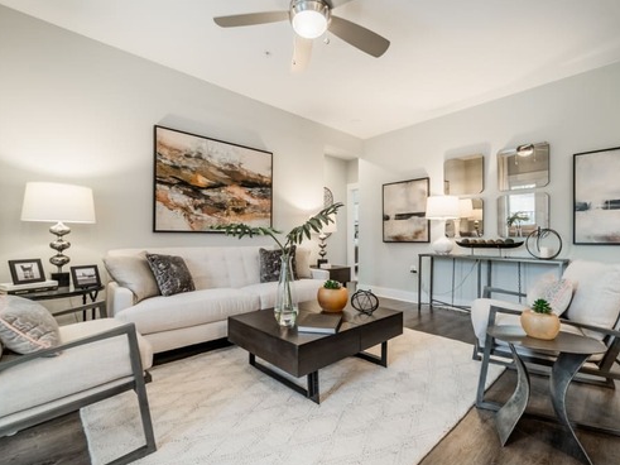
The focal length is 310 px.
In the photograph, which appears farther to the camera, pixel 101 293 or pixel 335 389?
pixel 101 293

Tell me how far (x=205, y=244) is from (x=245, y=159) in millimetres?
1187

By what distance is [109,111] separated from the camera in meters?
3.08

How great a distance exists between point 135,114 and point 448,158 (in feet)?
12.9

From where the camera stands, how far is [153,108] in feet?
11.0

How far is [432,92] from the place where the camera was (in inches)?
152

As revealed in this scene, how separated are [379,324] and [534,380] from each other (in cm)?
116

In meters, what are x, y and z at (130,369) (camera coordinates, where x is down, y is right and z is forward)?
(0.65, -0.84, 1.47)

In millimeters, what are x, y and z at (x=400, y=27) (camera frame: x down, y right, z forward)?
(-1759, 789, 2673)

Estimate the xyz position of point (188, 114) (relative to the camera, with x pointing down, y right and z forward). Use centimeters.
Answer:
(-133, -137, 358)

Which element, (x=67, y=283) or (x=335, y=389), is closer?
(x=335, y=389)

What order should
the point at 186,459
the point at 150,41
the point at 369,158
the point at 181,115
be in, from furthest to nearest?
1. the point at 369,158
2. the point at 181,115
3. the point at 150,41
4. the point at 186,459

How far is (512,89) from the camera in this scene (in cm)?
371

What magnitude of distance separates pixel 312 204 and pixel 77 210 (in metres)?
3.00

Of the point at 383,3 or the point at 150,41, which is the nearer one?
the point at 383,3

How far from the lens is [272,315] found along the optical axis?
233 cm

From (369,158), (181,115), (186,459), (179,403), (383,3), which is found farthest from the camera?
(369,158)

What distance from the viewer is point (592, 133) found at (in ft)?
10.5

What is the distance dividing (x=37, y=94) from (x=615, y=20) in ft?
16.0

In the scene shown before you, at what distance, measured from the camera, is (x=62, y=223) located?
2.60m

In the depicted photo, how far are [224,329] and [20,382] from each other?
1570 millimetres

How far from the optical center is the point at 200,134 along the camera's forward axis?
12.0 ft

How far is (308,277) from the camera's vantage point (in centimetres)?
388
